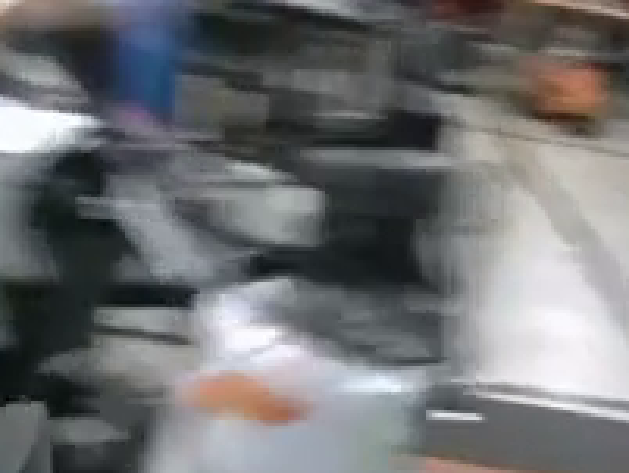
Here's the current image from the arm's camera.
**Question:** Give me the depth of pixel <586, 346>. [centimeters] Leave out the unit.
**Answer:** 368.5

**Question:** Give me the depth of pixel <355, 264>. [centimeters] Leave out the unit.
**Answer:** 41.2

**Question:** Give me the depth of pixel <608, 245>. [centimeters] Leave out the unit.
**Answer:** 478.0

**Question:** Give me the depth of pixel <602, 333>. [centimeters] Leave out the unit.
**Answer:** 380.1

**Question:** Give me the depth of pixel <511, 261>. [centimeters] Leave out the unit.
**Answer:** 433.3

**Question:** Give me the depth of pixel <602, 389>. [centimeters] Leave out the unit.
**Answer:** 337.7

